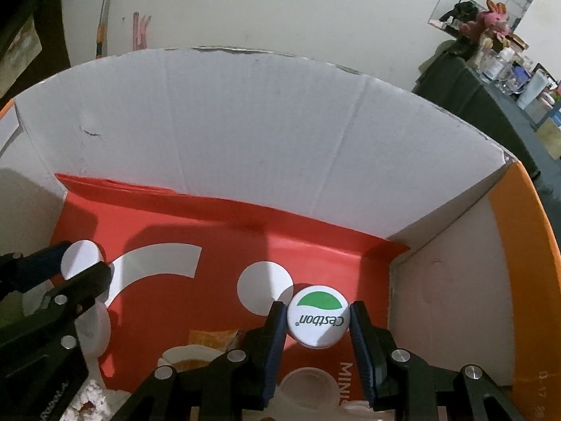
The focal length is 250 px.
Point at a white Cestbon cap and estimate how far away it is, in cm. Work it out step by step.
Pixel: (318, 322)
Endpoints: (318, 285), (318, 349)
Size in pixels = 349 - 285 = 64 px
True size ≈ 3.1 cm
Depth = focal length * true size / size in pixels = 250 * 3.1 / 64 = 12.1 cm
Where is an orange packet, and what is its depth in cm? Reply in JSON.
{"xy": [210, 338], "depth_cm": 11.2}
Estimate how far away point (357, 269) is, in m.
0.15
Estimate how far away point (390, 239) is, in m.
0.13
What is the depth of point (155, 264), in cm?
12.3
